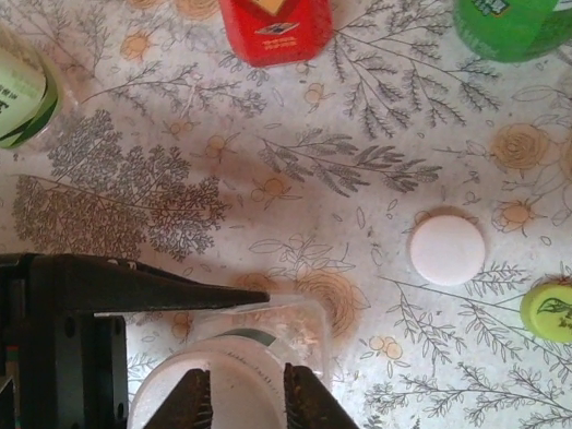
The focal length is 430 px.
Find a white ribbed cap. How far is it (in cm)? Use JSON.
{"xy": [216, 417], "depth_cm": 9.6}
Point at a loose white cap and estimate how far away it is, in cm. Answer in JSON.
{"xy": [447, 249], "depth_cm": 23.0}
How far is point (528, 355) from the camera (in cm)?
22.8
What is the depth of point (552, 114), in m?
0.233
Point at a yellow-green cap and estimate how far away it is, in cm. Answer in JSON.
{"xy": [556, 312], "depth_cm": 21.7}
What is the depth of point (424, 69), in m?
0.249
